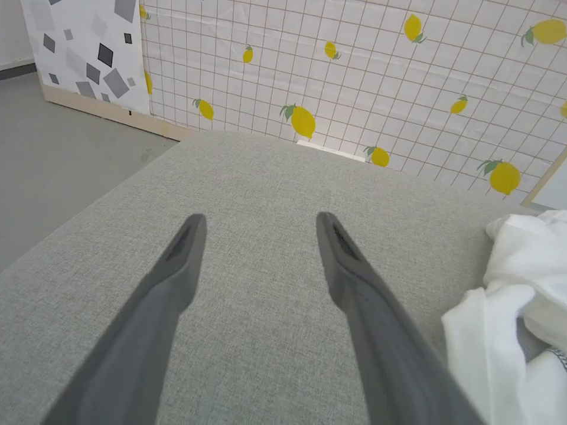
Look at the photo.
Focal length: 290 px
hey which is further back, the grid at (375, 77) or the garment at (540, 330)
the grid
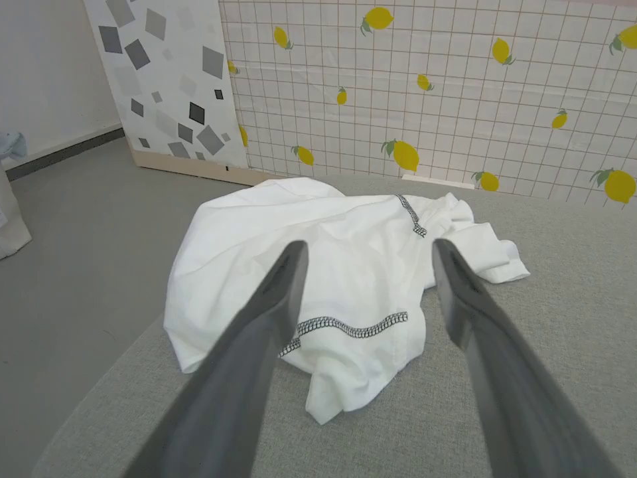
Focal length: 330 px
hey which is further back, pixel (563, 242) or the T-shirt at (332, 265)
pixel (563, 242)
